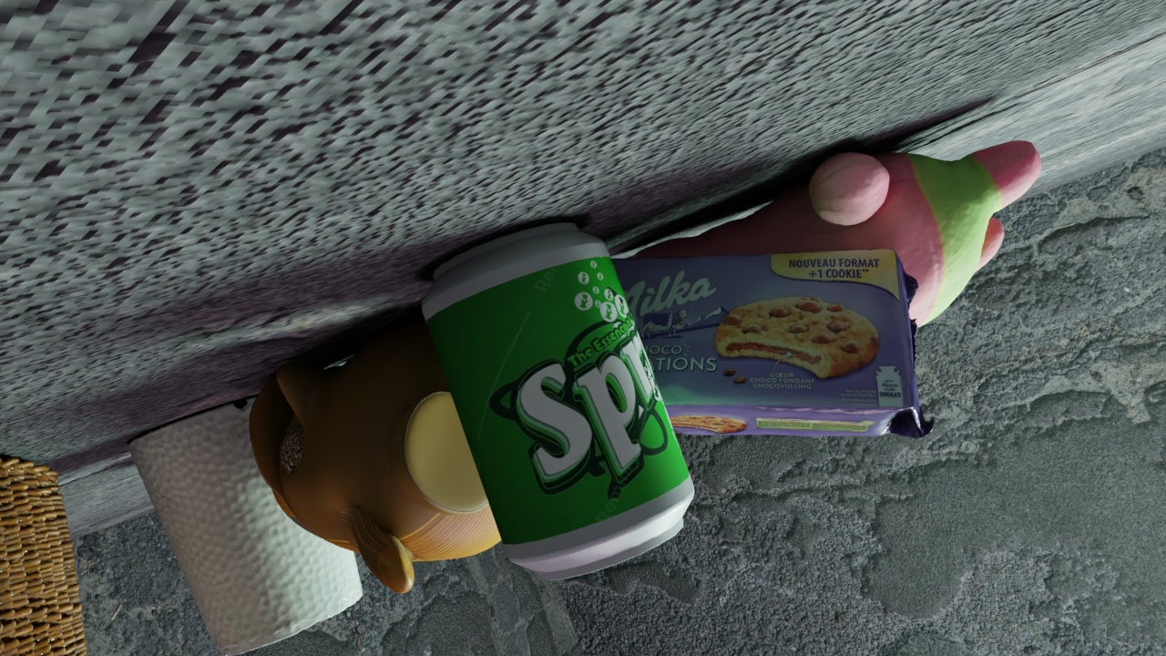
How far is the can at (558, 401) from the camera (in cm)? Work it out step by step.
Edge pixels: (501, 237), (616, 564)
Real size ≈ 15.4 cm
Size in the image = √((616 − 501)² + (564 − 237)²) = 347 px
Focal length ≈ 840 px
Depth = focal length × real size ÷ size in the image = 840 × 15.4 ÷ 347 = 37.3 cm
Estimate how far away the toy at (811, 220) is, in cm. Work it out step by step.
Edge pixels: (635, 256), (1004, 230)
Real size ≈ 21.9 cm
Size in the image = √((1004 − 635)² + (256 − 230)²) = 370 px
Depth = focal length × real size ÷ size in the image = 840 × 21.9 ÷ 370 = 49.7 cm
